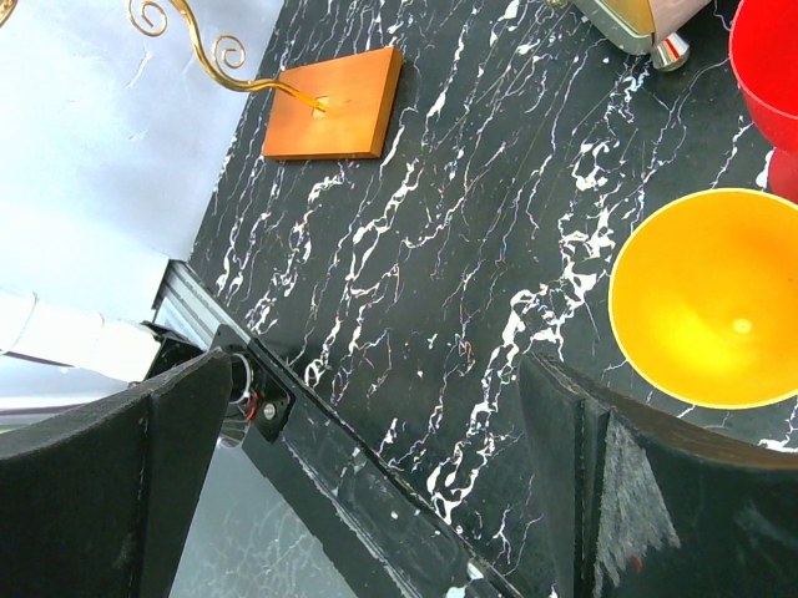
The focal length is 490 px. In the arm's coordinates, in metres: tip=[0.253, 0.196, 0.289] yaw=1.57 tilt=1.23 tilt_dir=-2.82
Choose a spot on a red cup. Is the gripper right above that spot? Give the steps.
Red cup: pixel (763, 44)
Where the gripper would land: (628, 392)
Error right in the picture ~ 0.109 m
Error up in the picture ~ 0.138 m
Picture right, in the arm's axes = (cos(yaw), sin(yaw)) = (cos(1.57), sin(1.57)) = (0.001, 1.000)
Picture up, in the arm's axes = (-sin(yaw), cos(yaw)) = (-1.000, 0.001)
Move = error right * picture right + error up * picture up = 0.109 * (0.001, 1.000) + 0.138 * (-1.000, 0.001) = (-0.138, 0.109) m
Goal = tip + move = (0.253, 0.196) + (-0.138, 0.109) = (0.115, 0.305) m
Distance to move = sqrt((-0.138)**2 + 0.109**2) = 0.176 m
Lined up (within 0.02 m)? 0.176 >= 0.02, so no
